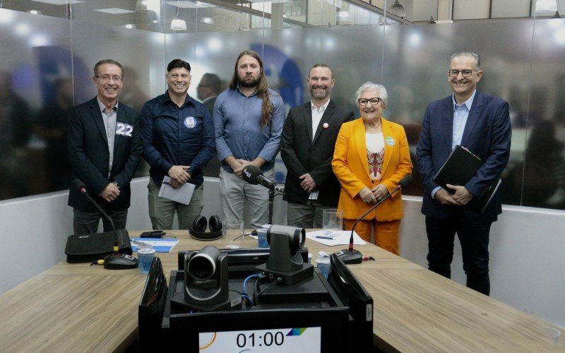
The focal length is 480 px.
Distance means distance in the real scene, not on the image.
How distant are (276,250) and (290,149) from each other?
7.57ft

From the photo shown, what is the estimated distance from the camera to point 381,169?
330 cm

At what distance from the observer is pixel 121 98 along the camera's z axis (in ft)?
14.4

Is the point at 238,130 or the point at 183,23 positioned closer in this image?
the point at 238,130

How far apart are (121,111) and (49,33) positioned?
840 millimetres

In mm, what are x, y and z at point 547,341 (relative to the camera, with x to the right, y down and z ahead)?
(783, 487, 1425)

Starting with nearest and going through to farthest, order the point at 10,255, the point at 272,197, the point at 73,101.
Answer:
the point at 272,197
the point at 10,255
the point at 73,101

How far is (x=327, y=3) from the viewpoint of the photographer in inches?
167

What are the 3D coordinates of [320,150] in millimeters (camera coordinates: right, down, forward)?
(285, -191, 3568)

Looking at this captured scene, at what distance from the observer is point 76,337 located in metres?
1.41

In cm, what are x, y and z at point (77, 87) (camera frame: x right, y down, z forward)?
(-163, -71, 384)

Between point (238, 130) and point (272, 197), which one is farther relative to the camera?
point (238, 130)

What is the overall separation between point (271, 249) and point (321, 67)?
250 centimetres

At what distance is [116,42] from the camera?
4.29 metres

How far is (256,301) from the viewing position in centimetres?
121

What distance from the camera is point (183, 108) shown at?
12.3 feet

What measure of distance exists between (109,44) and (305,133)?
1.97 metres

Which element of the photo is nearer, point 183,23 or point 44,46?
point 44,46

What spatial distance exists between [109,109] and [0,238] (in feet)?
3.70

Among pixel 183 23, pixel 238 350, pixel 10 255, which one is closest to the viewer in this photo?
pixel 238 350

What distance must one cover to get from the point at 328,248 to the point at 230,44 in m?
2.88

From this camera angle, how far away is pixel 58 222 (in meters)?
3.65

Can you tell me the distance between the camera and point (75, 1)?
3.83m
